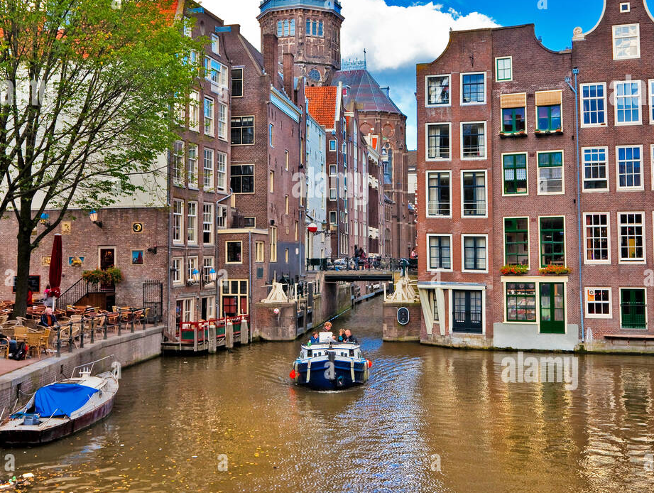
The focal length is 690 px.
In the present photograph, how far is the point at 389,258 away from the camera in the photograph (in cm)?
6269

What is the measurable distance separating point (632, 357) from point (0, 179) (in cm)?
3252

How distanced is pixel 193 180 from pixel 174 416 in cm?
1622

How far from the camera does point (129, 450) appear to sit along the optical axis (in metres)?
19.5

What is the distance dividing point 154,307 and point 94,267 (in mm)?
4399

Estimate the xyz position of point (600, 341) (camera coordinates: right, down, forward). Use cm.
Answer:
(1551, 537, 3923)

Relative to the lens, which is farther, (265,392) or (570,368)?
(570,368)

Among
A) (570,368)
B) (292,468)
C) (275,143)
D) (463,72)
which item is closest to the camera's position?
(292,468)

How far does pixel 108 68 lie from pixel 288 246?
28.7m

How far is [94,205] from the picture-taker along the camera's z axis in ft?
97.0

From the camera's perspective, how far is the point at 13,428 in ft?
62.8

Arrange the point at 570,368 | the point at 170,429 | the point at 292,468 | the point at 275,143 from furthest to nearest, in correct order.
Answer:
the point at 275,143, the point at 570,368, the point at 170,429, the point at 292,468

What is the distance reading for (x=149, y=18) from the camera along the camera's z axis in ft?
93.8

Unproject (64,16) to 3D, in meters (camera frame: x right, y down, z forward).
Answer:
(-9.72, -8.53, 25.28)

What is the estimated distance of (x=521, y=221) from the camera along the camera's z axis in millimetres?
40856

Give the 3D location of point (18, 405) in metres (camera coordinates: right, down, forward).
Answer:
(-9.32, 4.78, 21.01)

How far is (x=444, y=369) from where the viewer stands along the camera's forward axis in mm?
34710

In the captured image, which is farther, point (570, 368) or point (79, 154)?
point (570, 368)

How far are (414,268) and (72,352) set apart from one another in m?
29.5

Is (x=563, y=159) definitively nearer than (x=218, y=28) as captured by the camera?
Yes

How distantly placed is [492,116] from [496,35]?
5011 millimetres

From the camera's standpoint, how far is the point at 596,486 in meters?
17.1

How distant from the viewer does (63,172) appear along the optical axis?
27.1 meters
